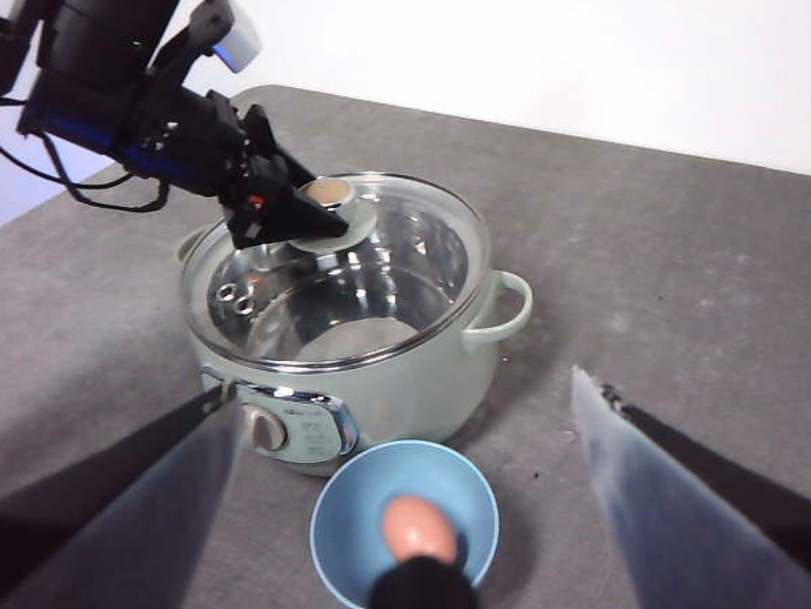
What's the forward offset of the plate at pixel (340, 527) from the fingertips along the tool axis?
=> The plate at pixel (340, 527) is 21.4 centimeters ahead.
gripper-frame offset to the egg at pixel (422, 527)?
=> It's 0.6 centimeters right, 22.7 centimeters down and 20.4 centimeters forward in the gripper's frame.
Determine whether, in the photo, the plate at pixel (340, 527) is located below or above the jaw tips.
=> In the photo, the plate at pixel (340, 527) is below the jaw tips.
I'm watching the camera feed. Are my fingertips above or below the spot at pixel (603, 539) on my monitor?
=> In the 2D image, the fingertips are above the spot at pixel (603, 539).
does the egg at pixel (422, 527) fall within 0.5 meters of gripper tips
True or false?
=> True.
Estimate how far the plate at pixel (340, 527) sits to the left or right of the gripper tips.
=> Roughly 4.8 centimeters left.
